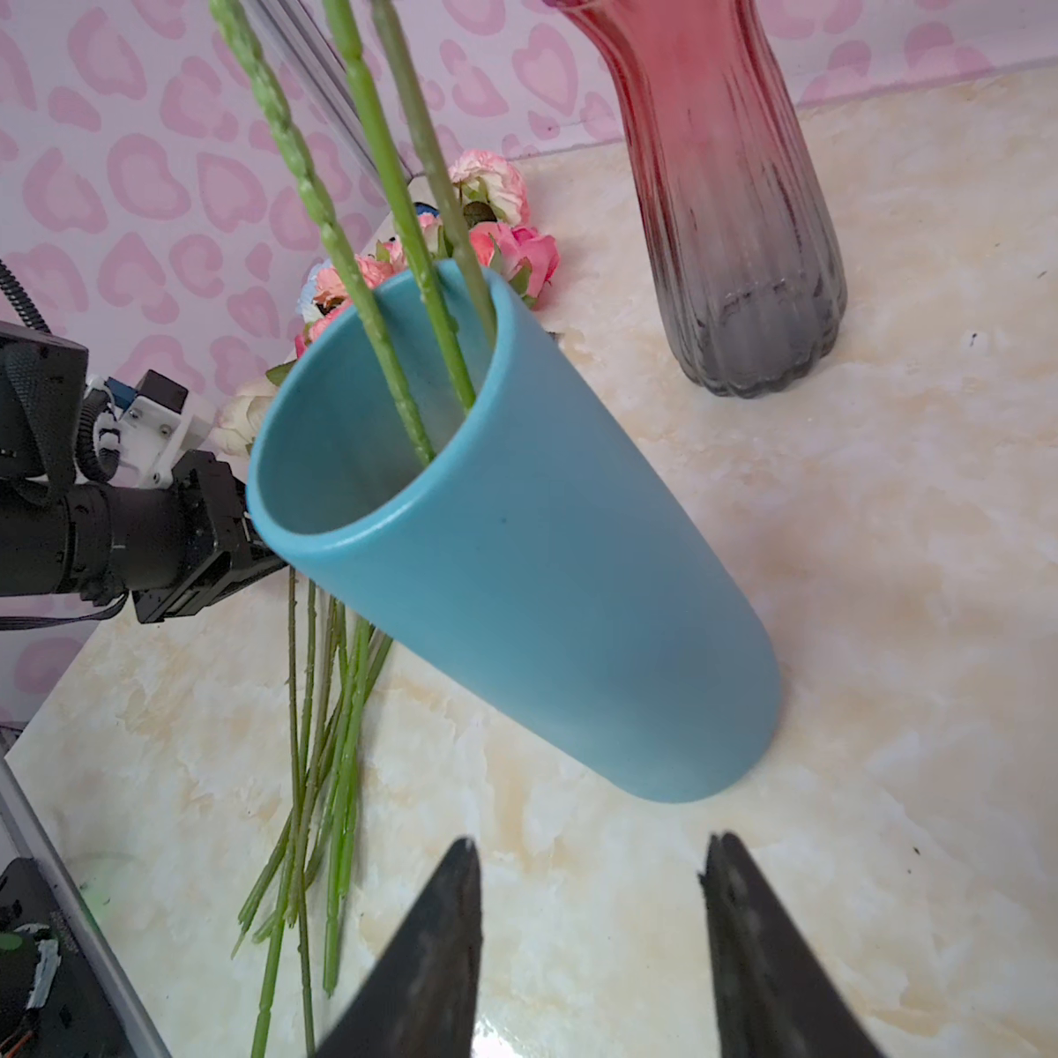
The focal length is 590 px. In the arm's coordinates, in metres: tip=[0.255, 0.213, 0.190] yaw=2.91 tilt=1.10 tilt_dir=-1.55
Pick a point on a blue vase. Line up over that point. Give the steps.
Blue vase: pixel (526, 556)
Where the gripper would land: (785, 912)
Gap right in the picture ≈ -0.010 m
Gap up in the picture ≈ 0.053 m
Picture right, in the arm's axes = (cos(yaw), sin(yaw)) = (cos(2.91), sin(2.91)) = (-0.973, 0.230)
Picture up, in the arm's axes = (-sin(yaw), cos(yaw)) = (-0.230, -0.973)
Move = gap right × picture right + gap up × picture up = -0.010 × (-0.973, 0.230) + 0.053 × (-0.230, -0.973) = (-0.002, -0.054) m
New position = tip + move = (0.255, 0.213) + (-0.002, -0.054) = (0.253, 0.159) m
Length of the move = √((-0.002)² + (-0.054)²) = 0.054 m
Lined up to begin with (within 0.02 m)? 0.054 ≥ 0.02, so no
